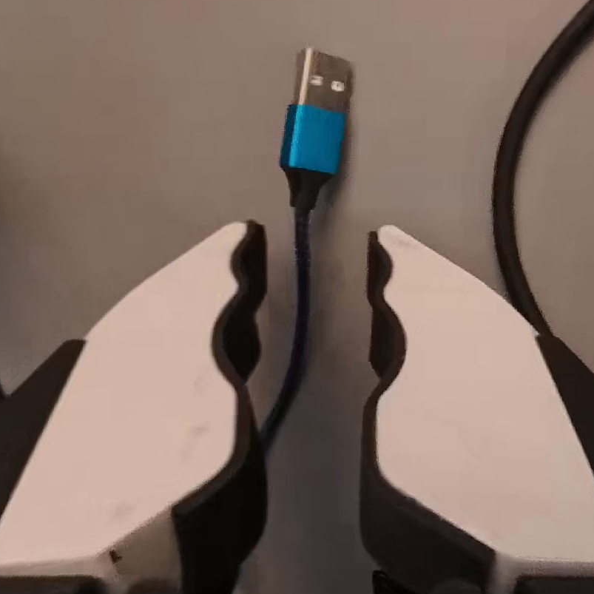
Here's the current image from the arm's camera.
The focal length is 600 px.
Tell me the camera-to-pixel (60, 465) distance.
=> approximately 0.076 metres
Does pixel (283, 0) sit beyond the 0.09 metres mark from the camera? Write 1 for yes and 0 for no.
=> 1
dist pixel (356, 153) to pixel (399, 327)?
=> approximately 0.063 metres
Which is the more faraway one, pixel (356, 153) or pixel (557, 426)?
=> pixel (356, 153)
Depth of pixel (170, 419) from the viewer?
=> approximately 0.081 metres
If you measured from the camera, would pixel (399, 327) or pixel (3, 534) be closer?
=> pixel (3, 534)
